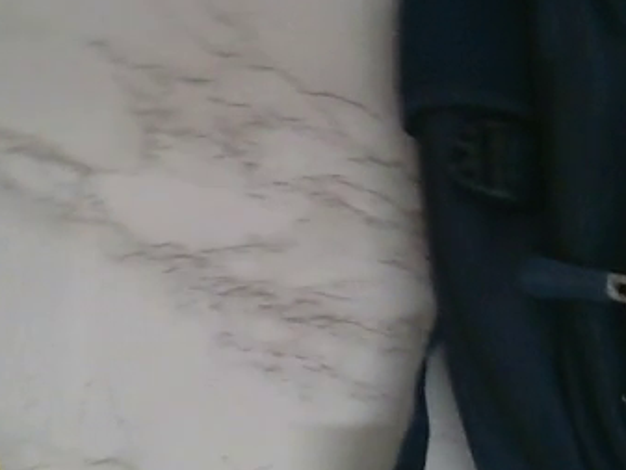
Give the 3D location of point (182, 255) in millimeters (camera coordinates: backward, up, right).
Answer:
(-285, -8, -50)

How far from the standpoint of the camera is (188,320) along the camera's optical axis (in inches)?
10.98

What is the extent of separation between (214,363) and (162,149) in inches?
3.45

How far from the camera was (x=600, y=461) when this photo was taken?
0.240 meters

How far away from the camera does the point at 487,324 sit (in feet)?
0.885

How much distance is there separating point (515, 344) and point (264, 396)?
9.7cm

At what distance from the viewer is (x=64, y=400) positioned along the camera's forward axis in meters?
0.258

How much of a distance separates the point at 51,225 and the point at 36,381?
57 mm

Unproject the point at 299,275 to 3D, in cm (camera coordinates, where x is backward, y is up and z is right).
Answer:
(-29.7, -1.7, -0.5)

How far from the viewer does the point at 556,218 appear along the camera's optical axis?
0.859 ft

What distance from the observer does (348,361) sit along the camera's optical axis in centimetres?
29.3

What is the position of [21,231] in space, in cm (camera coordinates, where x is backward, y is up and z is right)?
(-27.0, 0.1, -10.6)

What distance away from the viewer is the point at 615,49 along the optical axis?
28.2cm

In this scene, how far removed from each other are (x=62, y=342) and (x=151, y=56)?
12.2cm

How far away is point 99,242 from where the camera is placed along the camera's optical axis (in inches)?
10.92

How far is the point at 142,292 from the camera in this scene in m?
0.277

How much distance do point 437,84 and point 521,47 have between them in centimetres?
4.0

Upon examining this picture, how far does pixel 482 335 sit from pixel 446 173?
0.212 feet
